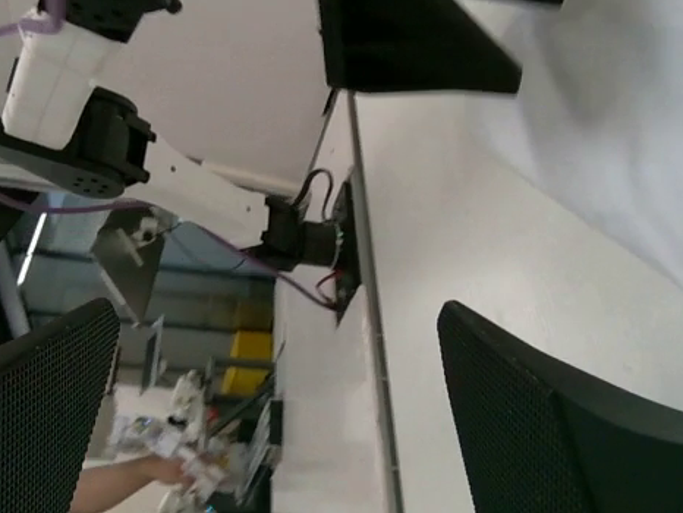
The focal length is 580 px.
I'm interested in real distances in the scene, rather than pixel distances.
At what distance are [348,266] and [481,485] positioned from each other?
0.641 m

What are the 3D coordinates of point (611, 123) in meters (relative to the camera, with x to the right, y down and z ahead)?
(0.143, -0.070, 0.311)

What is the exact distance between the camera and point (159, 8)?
0.333m

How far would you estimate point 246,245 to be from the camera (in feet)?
2.341

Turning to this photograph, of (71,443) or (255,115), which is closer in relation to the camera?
(71,443)

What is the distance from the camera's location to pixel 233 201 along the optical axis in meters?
0.673

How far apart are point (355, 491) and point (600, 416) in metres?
0.608

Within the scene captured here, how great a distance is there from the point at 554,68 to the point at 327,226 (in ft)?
1.465

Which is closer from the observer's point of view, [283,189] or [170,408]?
[283,189]

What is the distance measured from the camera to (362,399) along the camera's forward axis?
64.8cm

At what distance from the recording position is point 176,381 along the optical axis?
335.2 cm

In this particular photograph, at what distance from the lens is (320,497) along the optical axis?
0.784 m

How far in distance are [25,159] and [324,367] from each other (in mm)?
504

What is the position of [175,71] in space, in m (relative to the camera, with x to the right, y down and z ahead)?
(-0.280, -0.312, 0.941)

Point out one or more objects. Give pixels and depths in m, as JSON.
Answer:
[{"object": "clothing", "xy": [667, 103], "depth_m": 0.276}]

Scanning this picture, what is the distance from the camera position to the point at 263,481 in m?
1.219

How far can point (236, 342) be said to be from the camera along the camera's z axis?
17.448 feet

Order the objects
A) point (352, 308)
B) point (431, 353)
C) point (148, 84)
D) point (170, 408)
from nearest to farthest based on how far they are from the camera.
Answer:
point (431, 353)
point (352, 308)
point (148, 84)
point (170, 408)
